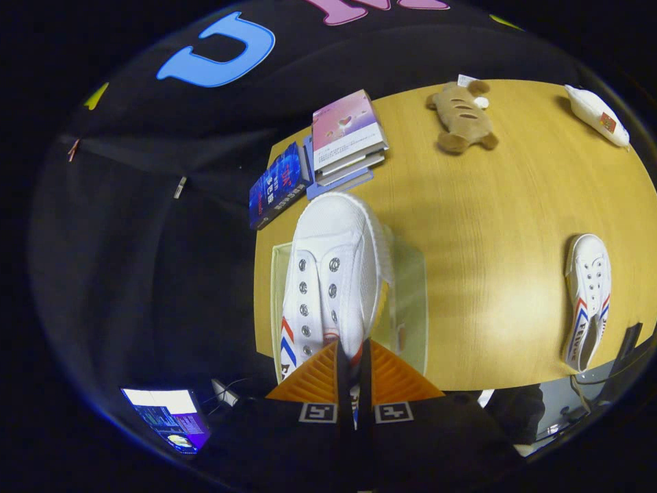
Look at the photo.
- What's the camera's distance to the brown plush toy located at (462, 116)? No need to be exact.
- The distance between the lens and the brown plush toy located at (462, 116) is 304 mm.
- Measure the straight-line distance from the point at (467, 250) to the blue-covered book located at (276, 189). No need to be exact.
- The estimated distance from the blue-covered book located at (276, 189) to the point at (467, 250) is 499 mm.
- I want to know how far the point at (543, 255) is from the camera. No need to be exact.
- The point at (543, 255) lies at roughly 232 mm from the camera.
